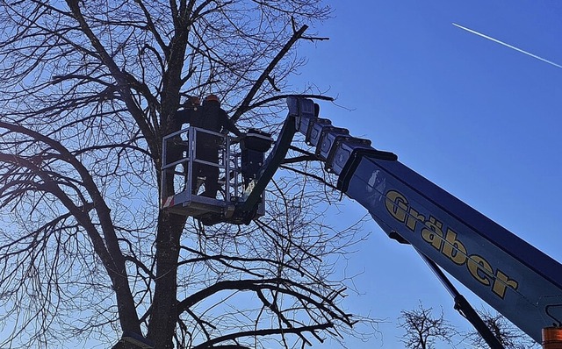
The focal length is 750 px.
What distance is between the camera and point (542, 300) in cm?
417

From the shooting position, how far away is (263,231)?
1096 cm

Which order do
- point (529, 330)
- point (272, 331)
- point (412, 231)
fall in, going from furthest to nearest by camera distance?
point (272, 331) > point (412, 231) > point (529, 330)

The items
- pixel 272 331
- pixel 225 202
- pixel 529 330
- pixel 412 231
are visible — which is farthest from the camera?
pixel 272 331

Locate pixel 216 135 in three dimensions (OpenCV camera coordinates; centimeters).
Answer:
(-74, -45, 856)

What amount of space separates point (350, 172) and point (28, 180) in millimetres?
5446

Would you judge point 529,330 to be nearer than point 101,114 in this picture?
Yes

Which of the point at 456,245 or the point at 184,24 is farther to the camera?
the point at 184,24

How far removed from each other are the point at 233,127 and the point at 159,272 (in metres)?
2.31

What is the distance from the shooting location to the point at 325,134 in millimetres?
6477

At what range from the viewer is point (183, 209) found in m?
8.46

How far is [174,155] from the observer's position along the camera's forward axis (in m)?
8.96

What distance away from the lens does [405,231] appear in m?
5.23

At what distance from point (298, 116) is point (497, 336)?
269 centimetres

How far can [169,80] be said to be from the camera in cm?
1093

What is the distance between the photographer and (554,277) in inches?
163

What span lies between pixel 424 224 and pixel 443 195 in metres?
0.23

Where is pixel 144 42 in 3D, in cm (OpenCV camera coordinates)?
(-195, -188, 1065)

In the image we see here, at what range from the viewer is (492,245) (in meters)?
4.41

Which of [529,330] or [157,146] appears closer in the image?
[529,330]

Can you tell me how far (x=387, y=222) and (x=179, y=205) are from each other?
3413 mm

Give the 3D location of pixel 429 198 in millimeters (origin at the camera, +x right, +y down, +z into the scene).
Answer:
(994, 161, 4988)

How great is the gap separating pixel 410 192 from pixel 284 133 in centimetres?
226
